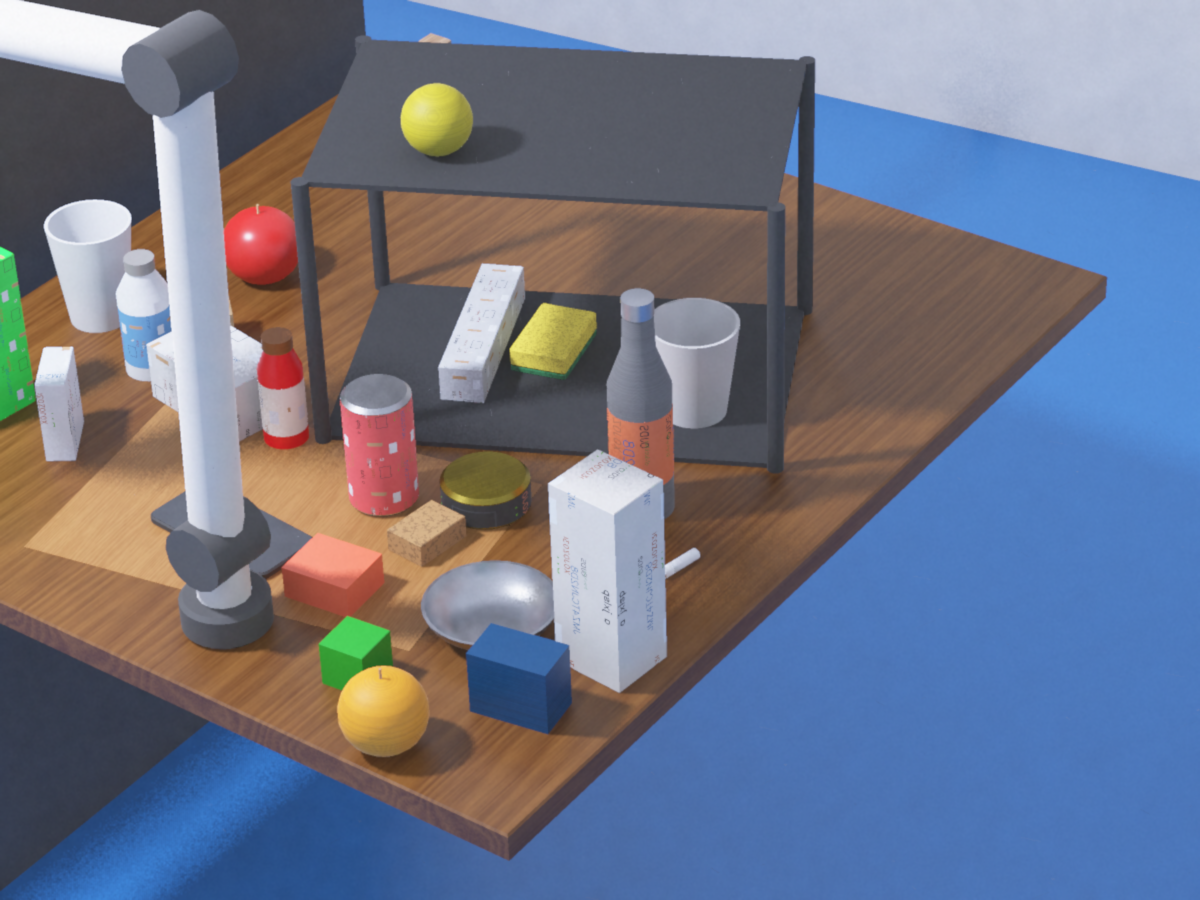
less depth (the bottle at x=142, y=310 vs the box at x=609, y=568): The box
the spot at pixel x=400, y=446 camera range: 2.99 meters
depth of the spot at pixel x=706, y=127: 3.04 meters
